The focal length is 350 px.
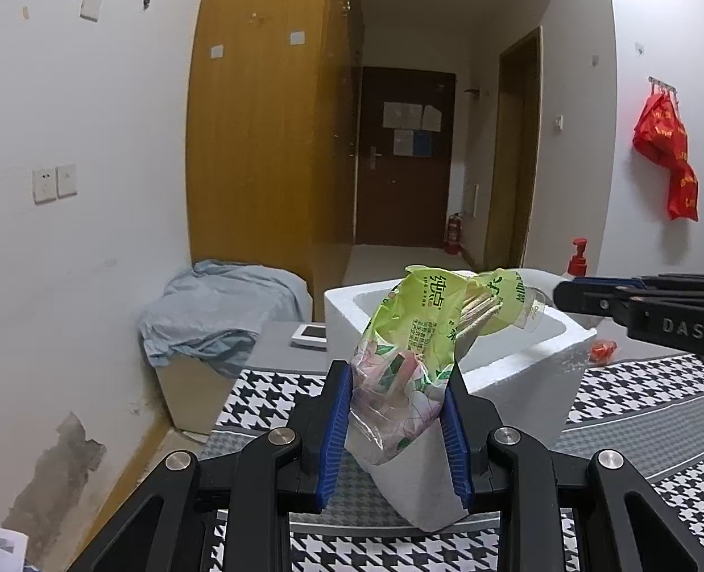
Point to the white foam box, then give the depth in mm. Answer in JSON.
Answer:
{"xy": [527, 384], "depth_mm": 205}

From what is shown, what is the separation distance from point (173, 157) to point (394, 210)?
2.960 meters

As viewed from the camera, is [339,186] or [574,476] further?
[339,186]

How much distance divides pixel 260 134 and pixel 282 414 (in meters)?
1.239

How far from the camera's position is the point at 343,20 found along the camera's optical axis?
1605mm

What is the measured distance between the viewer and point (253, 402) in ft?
1.335

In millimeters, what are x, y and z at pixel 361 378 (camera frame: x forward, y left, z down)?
(113, -3, 31)

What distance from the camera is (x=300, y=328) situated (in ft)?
1.867

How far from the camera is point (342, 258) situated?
276.0cm

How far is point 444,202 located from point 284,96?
293.1cm

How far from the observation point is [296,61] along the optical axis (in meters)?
1.194

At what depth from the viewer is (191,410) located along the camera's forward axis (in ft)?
3.892

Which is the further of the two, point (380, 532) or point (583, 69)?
point (583, 69)

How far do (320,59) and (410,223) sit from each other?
9.446ft

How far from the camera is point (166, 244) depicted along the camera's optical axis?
51.32 inches

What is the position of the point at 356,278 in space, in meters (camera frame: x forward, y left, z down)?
(3.003, -0.036, -0.060)

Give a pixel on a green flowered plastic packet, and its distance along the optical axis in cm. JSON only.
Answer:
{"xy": [419, 344], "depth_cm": 11.5}

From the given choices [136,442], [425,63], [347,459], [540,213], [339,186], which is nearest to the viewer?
[347,459]

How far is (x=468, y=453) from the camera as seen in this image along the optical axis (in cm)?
7.3
